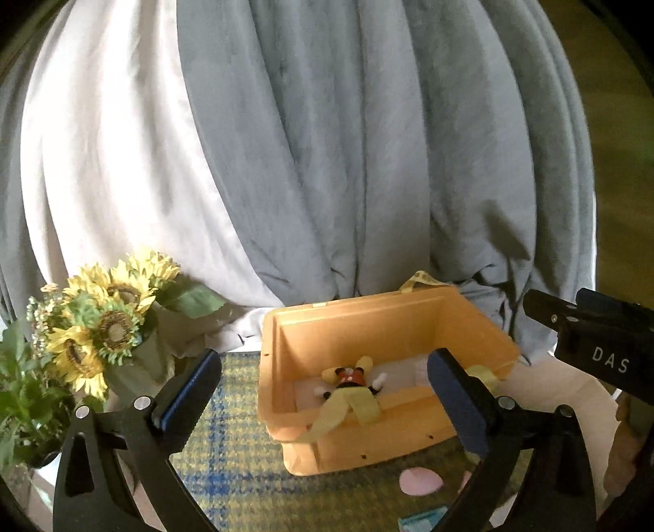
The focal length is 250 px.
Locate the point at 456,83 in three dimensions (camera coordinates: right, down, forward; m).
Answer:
(0.201, -0.295, 0.254)

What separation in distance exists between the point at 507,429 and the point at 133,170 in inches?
18.75

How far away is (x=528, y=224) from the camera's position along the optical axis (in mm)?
302

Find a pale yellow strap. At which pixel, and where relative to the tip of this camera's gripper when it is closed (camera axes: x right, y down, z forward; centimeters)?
[365,405], offset (3.5, 7.1, 5.8)

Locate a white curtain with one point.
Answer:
[102, 164]

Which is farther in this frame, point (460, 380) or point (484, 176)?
point (484, 176)

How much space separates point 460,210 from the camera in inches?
14.24

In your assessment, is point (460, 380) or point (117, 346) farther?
point (117, 346)

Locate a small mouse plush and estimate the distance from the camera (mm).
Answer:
(352, 379), 341 mm

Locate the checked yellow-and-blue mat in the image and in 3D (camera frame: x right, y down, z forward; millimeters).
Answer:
[245, 471], at (-102, 253, 246)

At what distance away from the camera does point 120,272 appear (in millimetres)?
264

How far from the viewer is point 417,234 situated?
1.213 ft

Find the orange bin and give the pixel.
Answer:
(380, 315)

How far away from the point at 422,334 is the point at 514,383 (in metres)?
0.207

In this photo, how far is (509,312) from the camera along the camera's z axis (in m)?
0.416

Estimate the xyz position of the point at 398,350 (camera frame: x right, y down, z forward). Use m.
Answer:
(0.125, 0.120, 0.397)

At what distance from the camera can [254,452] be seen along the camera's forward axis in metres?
0.274

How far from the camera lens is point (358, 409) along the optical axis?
0.187 metres

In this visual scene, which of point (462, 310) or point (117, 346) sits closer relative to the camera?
point (117, 346)

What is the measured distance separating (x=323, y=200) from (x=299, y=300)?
0.188 meters

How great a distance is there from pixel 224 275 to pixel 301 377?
0.222 m

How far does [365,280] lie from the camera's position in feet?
1.380
